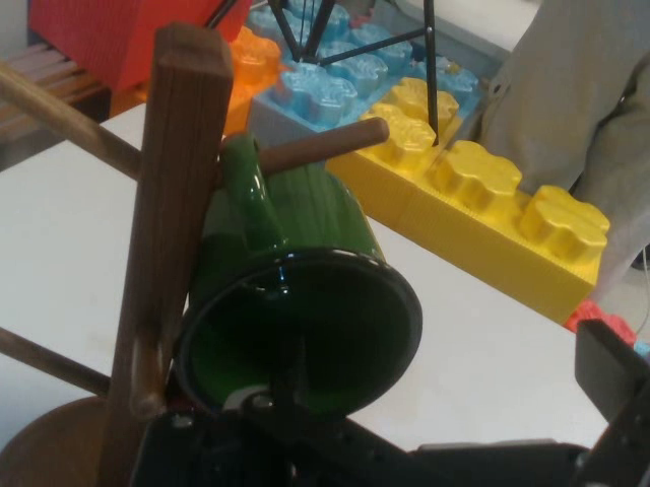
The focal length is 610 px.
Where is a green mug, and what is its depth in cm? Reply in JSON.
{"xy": [291, 266], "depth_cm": 20.0}
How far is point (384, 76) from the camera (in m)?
1.134
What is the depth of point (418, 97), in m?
1.088
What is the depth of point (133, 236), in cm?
21.7
